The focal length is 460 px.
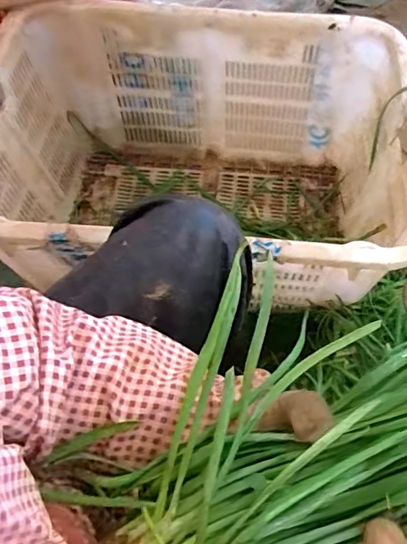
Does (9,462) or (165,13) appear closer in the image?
(9,462)

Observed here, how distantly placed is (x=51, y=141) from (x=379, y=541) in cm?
86.0

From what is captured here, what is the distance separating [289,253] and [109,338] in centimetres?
27.2

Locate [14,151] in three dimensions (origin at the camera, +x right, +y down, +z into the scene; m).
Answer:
(-0.303, -0.199, 0.769)

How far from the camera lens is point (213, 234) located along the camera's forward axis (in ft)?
1.45

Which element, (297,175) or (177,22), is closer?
(177,22)

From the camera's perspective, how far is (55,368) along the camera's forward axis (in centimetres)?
32.6

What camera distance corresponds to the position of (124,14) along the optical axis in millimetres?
755

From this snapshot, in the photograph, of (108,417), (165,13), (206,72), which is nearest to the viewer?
(108,417)

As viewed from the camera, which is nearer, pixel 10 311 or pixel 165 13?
pixel 10 311

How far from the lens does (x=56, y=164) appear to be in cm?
91.5

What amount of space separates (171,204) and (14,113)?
0.43m

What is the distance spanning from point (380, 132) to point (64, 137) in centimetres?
60.6

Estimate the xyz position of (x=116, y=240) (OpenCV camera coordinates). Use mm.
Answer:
(-82, -33, 454)

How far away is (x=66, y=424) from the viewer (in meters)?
0.34

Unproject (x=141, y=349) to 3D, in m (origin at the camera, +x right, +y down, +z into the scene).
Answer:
(-0.047, 0.060, 0.378)

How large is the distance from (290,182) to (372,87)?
0.26 meters

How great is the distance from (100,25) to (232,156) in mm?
381

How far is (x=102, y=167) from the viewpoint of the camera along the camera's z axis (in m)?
1.01

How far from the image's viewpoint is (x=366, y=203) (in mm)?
821

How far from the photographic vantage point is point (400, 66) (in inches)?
27.73

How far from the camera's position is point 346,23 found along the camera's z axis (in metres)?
0.73

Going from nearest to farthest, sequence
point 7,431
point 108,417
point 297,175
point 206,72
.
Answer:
point 7,431
point 108,417
point 206,72
point 297,175
